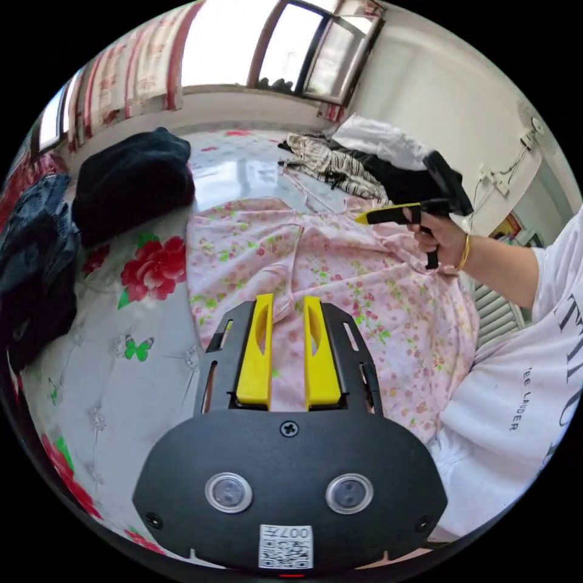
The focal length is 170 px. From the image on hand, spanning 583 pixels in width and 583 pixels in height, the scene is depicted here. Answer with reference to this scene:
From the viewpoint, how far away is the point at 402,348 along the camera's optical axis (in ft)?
0.930

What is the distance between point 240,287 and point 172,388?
0.646ft

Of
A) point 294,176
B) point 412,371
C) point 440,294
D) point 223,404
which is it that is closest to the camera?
point 223,404

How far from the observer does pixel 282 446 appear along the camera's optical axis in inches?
1.61

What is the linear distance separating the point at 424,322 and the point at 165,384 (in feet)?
1.695

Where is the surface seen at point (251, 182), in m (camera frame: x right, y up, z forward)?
(-0.145, 0.394, 0.507)

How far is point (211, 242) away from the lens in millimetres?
332

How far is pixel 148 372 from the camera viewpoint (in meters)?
0.184

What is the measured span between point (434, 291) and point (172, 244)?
0.682 meters

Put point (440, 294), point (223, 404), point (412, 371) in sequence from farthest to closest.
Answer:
point (440, 294)
point (412, 371)
point (223, 404)

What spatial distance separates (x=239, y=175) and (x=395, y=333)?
0.696 m

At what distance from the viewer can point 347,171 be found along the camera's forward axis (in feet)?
2.128

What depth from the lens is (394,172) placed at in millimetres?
630

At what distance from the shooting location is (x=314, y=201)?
20.02 inches

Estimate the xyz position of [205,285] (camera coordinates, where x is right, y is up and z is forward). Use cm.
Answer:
(-15.4, 1.9, 27.9)

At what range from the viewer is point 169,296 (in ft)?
0.828

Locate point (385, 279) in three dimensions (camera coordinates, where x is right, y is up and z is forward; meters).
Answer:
(0.214, 0.038, 0.358)

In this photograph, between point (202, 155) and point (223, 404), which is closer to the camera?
point (223, 404)

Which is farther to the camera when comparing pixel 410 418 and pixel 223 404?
pixel 410 418

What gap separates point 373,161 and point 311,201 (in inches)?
20.62

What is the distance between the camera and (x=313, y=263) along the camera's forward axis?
1.181ft

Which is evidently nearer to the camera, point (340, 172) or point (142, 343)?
point (142, 343)

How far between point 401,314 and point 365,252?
18.1 cm
